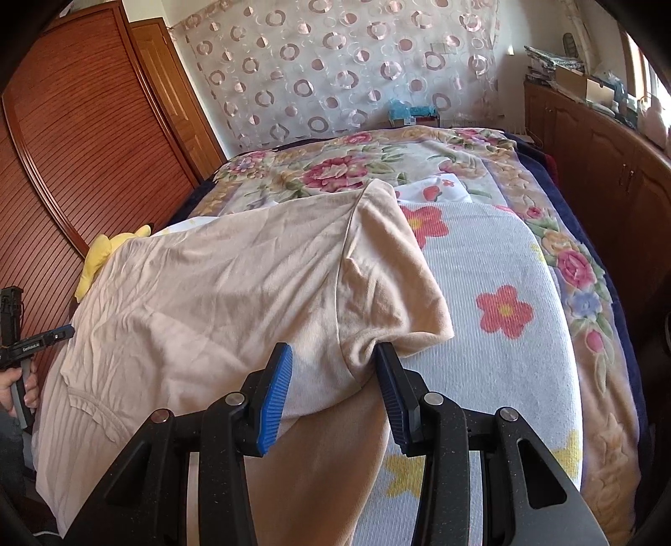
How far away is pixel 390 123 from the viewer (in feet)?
5.044

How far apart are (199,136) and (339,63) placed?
3.743 feet

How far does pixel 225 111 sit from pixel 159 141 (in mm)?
1036

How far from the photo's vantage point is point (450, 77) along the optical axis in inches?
45.06

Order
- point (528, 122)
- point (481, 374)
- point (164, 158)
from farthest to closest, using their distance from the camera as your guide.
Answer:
point (528, 122) → point (164, 158) → point (481, 374)

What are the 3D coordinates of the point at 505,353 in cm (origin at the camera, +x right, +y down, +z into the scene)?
(17.4, 6.6, 21.9)

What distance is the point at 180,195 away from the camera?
3.423 ft

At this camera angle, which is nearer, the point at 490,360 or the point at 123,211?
the point at 490,360

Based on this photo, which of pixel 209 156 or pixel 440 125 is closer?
pixel 440 125

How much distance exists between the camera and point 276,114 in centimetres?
160.6

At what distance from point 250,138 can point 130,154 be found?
125.3cm

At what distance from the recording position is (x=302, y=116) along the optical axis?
1602 mm

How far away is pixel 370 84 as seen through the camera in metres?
1.330

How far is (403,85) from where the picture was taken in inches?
50.89

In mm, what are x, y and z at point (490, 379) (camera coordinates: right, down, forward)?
(152, 88, 210)

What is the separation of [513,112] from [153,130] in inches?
84.29

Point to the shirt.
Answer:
(218, 286)

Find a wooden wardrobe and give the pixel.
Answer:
[84,147]

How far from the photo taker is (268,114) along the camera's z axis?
1.606 m
